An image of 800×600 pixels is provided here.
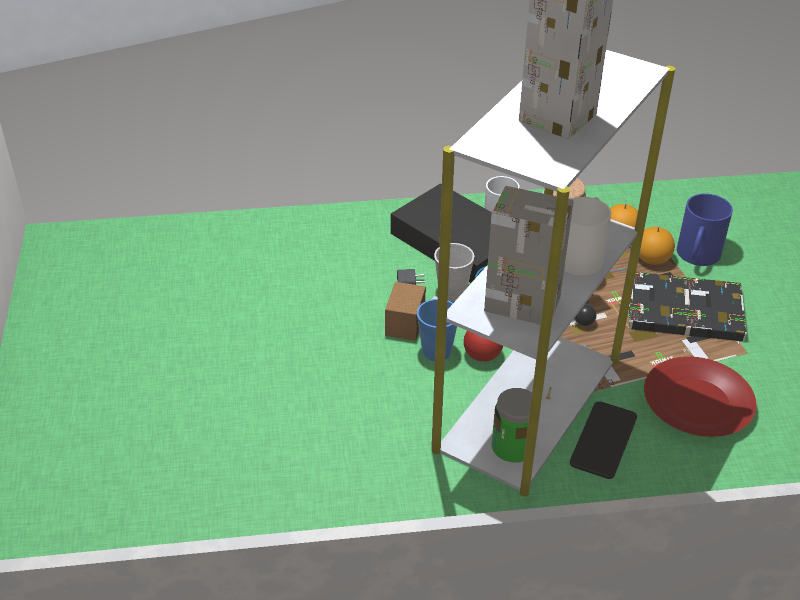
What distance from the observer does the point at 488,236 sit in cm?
209.1

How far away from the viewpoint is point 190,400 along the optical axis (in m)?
1.84

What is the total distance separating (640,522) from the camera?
155.4 centimetres

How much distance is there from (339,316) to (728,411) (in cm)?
69.0

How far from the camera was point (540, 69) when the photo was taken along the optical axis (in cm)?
136.4

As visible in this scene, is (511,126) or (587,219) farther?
(587,219)

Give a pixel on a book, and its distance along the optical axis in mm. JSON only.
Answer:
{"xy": [687, 307], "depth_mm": 1990}

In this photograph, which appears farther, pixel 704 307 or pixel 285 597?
pixel 704 307

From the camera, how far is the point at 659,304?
199.5 cm

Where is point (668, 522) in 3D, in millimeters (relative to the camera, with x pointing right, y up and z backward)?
(379, -314, -1563)

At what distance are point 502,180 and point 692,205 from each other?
369 millimetres

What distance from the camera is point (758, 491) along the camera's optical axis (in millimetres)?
1559

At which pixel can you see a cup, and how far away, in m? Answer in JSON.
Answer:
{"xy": [457, 269], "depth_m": 1.965}

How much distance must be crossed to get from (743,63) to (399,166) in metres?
1.49

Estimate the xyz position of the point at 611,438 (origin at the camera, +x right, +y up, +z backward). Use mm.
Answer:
(338, -222, -1771)

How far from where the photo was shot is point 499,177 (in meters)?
2.19

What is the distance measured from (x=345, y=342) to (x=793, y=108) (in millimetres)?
2649

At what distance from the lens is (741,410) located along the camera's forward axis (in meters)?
1.81
